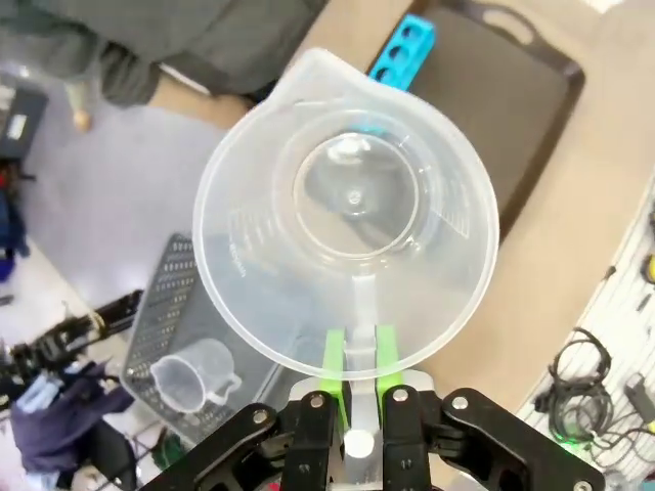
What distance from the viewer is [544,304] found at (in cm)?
48.9

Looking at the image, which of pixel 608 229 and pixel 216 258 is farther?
pixel 608 229

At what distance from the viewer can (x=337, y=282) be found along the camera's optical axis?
16.8 centimetres

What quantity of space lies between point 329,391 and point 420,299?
0.05m

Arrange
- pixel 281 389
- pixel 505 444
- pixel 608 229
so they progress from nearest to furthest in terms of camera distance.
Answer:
pixel 505 444 → pixel 608 229 → pixel 281 389

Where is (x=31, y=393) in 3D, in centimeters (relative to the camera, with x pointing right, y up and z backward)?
(-137.4, -65.3, -122.1)

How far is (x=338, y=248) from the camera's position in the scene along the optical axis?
0.17 metres

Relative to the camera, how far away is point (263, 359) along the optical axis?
1.959 ft

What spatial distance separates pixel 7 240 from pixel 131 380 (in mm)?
2357

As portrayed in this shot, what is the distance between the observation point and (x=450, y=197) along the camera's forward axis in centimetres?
13.2

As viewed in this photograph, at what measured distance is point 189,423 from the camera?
545 mm

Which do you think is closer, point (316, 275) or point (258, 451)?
point (258, 451)

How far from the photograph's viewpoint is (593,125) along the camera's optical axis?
441mm

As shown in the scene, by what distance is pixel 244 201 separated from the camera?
0.13m

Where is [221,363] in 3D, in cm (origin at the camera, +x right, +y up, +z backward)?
(-17.7, -18.4, -57.3)

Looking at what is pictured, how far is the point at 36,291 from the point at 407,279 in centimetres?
279.3

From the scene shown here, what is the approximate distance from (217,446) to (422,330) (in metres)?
0.07
